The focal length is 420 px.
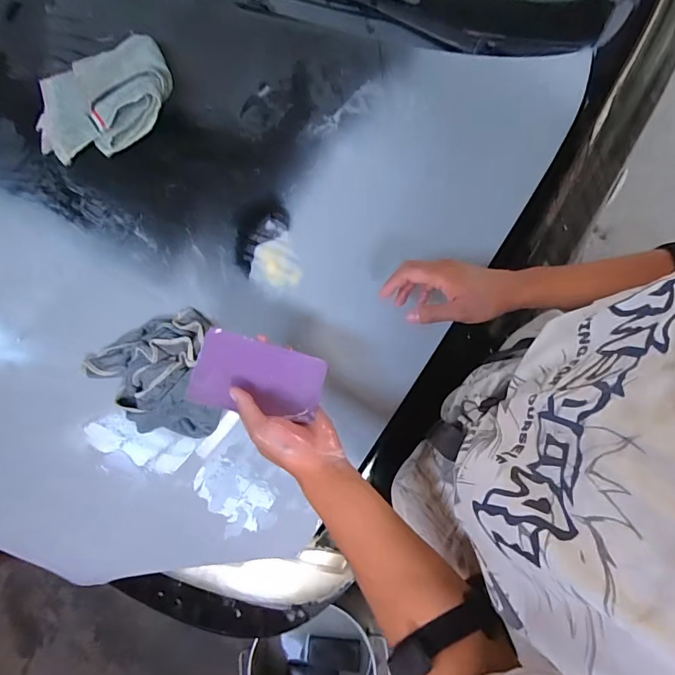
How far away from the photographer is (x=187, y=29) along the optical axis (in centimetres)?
73.8

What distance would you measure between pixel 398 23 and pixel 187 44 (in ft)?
1.190

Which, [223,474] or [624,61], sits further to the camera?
[624,61]

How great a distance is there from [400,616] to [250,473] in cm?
30.2

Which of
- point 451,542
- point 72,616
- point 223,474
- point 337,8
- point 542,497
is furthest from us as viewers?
point 72,616

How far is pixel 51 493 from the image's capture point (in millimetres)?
638

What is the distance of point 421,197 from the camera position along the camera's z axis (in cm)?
67.9

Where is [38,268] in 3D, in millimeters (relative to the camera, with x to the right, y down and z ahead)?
(-474, -109, 672)

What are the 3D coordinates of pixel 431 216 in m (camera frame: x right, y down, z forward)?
(0.149, -0.193, 0.675)

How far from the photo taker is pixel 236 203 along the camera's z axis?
2.132ft

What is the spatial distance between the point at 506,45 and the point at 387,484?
2.382 feet

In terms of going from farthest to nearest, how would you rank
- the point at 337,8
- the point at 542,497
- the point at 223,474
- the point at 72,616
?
1. the point at 72,616
2. the point at 337,8
3. the point at 223,474
4. the point at 542,497

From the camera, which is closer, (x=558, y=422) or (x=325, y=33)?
(x=558, y=422)

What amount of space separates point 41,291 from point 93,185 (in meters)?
0.190

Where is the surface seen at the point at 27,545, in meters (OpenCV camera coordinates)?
(-0.454, 0.304, 0.621)

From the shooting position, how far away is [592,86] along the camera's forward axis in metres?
0.653

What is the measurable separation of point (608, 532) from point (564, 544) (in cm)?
2.8

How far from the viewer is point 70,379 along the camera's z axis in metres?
0.661

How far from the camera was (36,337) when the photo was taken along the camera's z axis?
0.667 meters

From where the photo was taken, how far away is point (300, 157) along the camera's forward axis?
65.2cm

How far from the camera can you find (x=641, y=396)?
22.1 centimetres

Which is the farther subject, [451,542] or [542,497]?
[451,542]

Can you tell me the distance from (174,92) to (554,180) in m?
0.642
